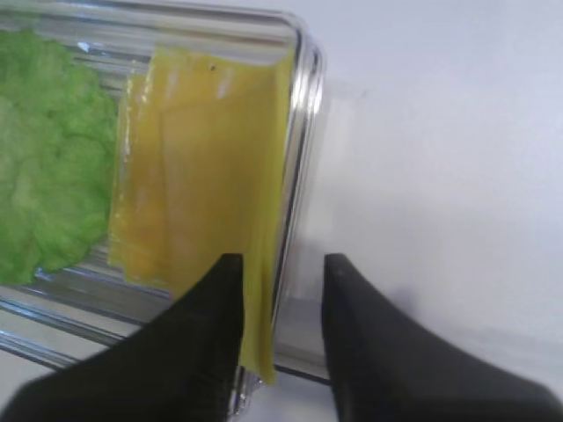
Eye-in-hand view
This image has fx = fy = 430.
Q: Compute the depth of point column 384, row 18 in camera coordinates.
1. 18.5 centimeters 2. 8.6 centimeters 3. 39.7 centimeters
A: 1
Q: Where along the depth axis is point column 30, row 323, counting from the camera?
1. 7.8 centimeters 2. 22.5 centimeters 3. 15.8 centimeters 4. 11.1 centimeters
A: 2
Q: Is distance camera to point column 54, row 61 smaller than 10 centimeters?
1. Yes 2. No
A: 2
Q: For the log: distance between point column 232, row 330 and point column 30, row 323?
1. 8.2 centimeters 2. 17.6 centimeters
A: 2
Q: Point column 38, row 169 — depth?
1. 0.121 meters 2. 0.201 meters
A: 2
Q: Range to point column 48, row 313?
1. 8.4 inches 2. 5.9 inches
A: 1
